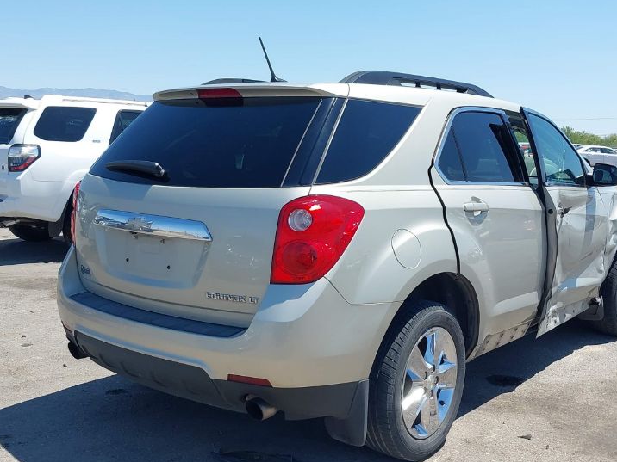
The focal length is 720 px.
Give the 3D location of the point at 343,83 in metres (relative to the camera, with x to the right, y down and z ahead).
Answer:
(0.17, -0.72, 3.52)

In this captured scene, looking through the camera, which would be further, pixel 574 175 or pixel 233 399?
pixel 574 175

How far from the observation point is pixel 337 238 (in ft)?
10.0

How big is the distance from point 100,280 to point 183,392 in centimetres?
80

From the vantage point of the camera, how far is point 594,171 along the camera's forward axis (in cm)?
516

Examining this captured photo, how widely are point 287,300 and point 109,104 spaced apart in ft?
24.2

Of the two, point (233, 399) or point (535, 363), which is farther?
point (535, 363)

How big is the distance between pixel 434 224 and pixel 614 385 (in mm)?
2201

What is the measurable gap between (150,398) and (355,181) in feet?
6.81

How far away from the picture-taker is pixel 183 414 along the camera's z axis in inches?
165

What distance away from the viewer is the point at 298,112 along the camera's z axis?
3362 mm

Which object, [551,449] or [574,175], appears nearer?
[551,449]

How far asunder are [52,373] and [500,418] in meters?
2.91

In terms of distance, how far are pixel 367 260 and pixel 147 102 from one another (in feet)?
25.8

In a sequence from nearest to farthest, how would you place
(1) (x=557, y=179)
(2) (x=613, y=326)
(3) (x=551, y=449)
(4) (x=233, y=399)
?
(4) (x=233, y=399) < (3) (x=551, y=449) < (1) (x=557, y=179) < (2) (x=613, y=326)

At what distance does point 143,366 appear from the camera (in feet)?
10.8

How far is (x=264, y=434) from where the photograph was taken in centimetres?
392

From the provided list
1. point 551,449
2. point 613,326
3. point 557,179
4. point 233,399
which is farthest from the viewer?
point 613,326

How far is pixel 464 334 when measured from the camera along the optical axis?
4.01 meters

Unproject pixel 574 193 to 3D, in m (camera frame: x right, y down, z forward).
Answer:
(1.83, -0.26, 4.91)

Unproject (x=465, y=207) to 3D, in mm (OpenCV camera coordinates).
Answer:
(829, -123, 3780)

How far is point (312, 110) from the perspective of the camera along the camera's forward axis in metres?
3.35

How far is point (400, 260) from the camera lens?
3266 millimetres
